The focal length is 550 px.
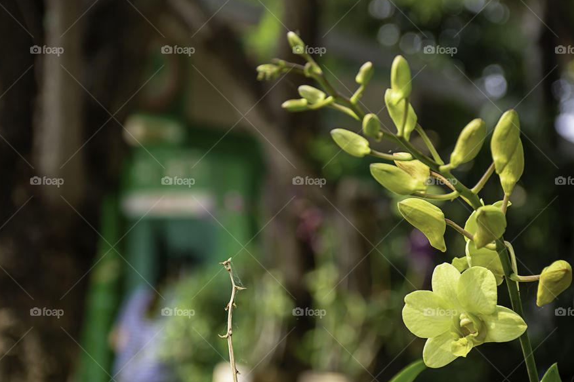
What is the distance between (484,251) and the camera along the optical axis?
36 cm

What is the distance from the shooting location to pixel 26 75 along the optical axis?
54.8 inches

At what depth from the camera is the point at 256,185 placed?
4693 millimetres

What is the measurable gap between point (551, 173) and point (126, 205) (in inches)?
133

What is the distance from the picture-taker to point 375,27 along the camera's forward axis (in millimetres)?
6896

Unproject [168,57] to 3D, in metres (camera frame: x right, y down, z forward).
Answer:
(-0.85, -0.95, 3.94)

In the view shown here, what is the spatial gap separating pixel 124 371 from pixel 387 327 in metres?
1.70

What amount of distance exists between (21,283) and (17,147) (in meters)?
0.33

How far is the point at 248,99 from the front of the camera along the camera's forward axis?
7.09ft

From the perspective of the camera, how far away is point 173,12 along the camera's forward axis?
1956 millimetres

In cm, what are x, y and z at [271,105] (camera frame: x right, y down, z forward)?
(-6, -35, 225)

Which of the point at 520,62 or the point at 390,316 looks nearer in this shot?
the point at 390,316

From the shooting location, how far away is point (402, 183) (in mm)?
330

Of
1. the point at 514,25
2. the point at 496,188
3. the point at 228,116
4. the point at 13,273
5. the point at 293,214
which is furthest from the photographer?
the point at 514,25

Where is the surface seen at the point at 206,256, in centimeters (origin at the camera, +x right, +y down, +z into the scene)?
(-72, 59, 497)

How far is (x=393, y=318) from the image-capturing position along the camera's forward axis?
2448mm

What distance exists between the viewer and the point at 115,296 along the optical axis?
3.34 meters

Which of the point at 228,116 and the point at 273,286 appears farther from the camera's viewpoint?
the point at 228,116

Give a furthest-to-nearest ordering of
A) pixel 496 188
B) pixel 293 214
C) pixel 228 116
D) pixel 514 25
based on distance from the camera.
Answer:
pixel 514 25, pixel 228 116, pixel 293 214, pixel 496 188

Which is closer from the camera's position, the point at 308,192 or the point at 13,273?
the point at 13,273

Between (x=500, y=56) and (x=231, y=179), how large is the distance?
4.18 meters

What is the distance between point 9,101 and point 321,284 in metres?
1.62

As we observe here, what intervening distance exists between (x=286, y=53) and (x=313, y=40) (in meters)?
0.13
